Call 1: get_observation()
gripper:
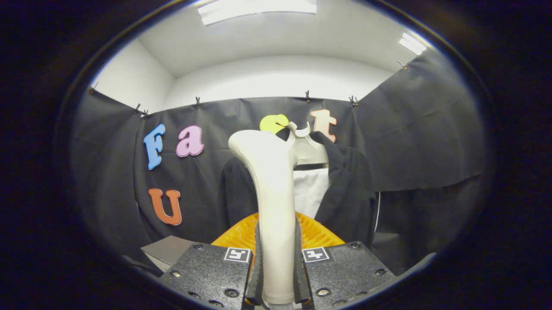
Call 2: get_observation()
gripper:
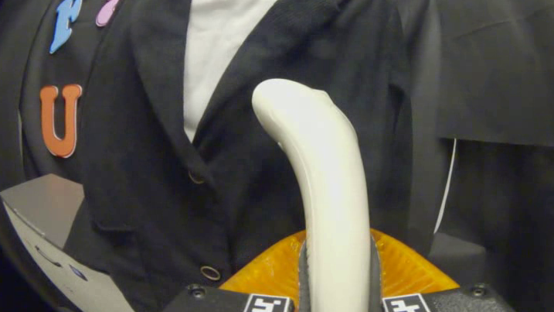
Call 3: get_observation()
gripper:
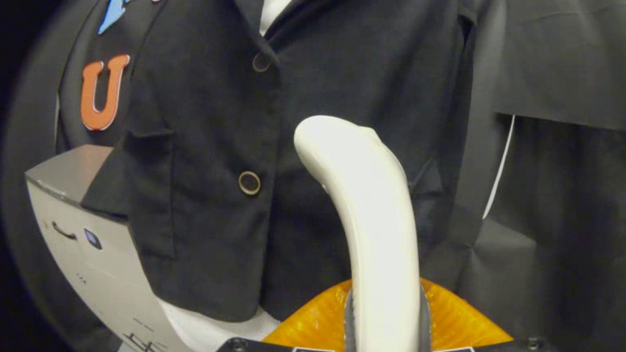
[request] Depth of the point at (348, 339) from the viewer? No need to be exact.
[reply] About 8 cm.
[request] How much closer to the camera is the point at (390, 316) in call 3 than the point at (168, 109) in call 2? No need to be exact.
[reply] 12 cm.
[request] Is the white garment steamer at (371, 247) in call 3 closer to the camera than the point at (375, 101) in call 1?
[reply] Yes.
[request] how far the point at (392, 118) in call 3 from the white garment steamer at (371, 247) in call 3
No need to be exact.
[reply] About 18 cm.
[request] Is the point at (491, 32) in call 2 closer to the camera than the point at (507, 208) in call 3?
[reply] Yes.
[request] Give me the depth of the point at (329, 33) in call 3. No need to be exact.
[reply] About 22 cm.
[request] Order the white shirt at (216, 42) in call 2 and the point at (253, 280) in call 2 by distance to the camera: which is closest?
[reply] The point at (253, 280) in call 2.
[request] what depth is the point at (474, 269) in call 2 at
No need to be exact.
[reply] About 51 cm.
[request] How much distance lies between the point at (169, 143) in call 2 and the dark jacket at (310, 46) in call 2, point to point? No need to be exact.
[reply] About 18 cm.
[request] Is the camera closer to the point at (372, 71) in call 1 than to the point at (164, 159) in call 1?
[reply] No.
